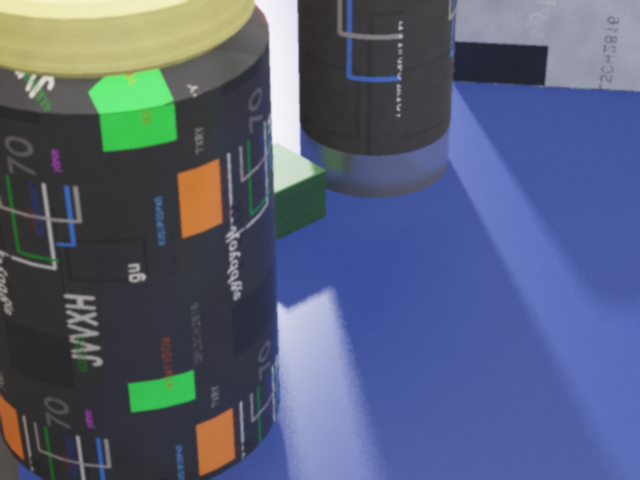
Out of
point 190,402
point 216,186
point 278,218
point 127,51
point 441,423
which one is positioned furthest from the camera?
point 278,218

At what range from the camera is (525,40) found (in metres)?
0.478

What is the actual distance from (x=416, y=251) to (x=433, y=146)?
0.040 metres

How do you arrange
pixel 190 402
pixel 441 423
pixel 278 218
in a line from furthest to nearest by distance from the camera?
pixel 278 218 > pixel 441 423 > pixel 190 402

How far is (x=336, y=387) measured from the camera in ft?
1.157

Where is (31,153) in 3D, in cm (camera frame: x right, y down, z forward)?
(-5.5, -1.6, 26.5)

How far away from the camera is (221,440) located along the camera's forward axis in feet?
1.028

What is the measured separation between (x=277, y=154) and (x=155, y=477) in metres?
0.134

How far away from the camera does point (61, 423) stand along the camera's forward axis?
303 millimetres

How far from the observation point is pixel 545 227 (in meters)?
0.413

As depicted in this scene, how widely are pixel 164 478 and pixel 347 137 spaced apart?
142mm

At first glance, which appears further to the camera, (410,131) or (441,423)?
(410,131)

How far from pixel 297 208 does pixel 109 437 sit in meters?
0.124

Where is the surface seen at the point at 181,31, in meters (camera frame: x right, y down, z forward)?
(-0.026, -0.039, 0.259)

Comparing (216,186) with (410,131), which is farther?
(410,131)

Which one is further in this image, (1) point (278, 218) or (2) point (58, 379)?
(1) point (278, 218)

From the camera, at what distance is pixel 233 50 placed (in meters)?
0.273

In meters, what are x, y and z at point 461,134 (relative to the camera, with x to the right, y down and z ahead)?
(0.047, -0.035, 0.460)

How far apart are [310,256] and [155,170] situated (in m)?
0.138

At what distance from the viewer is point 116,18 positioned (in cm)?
25.2

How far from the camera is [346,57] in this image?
0.403 metres

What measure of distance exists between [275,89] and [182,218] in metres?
0.217

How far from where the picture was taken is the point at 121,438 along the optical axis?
11.91 inches
